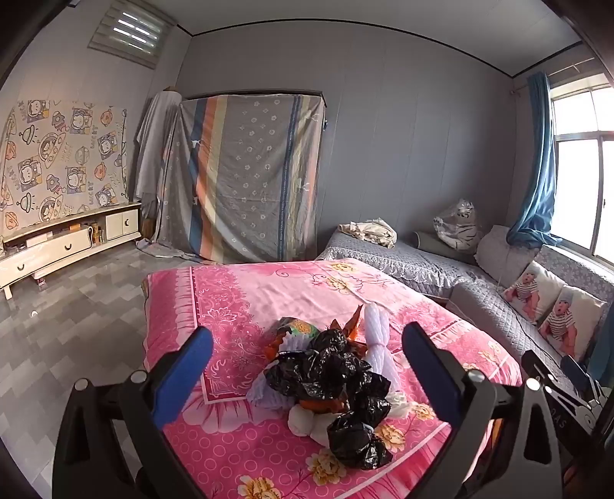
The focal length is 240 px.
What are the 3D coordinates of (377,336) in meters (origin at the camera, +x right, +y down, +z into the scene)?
(0.106, 0.115, 0.337)

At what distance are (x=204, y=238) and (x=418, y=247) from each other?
6.684 feet

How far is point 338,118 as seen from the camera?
2.078 m

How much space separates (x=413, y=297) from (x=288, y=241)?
4.824 ft

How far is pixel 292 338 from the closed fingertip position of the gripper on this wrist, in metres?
0.222

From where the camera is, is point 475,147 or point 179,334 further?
point 475,147

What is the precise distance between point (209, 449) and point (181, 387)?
208 mm

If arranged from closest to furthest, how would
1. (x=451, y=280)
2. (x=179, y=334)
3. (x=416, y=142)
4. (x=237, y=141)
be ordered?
(x=179, y=334), (x=451, y=280), (x=237, y=141), (x=416, y=142)

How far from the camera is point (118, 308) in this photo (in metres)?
1.137

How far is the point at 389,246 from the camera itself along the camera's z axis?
6.101 ft

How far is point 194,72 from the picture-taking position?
2036 mm

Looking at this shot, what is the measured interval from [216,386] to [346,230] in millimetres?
1802

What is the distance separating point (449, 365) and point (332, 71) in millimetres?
2753

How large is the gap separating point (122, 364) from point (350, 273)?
1.114m

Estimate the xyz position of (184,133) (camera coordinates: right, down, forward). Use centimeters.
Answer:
(-123.9, -127.9, 187.1)

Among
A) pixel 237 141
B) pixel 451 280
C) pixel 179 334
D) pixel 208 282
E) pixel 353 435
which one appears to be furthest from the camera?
pixel 237 141

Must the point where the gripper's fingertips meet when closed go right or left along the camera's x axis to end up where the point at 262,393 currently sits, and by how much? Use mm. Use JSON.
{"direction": "left", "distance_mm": 57}

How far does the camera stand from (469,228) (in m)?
1.952

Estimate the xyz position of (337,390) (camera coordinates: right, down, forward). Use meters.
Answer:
(0.033, 0.143, 0.232)

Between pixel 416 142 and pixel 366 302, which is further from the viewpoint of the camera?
pixel 416 142

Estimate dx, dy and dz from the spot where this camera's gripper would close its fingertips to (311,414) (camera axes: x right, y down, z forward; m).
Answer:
(0.004, 0.148, 0.107)

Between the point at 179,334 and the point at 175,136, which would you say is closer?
the point at 179,334

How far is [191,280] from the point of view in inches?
22.43

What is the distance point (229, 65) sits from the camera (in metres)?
1.967

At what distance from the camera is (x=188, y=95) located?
2.129 metres

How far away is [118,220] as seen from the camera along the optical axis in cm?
188.1

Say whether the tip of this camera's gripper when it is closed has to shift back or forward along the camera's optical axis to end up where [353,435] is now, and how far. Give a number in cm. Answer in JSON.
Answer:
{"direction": "forward", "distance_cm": 5.8}
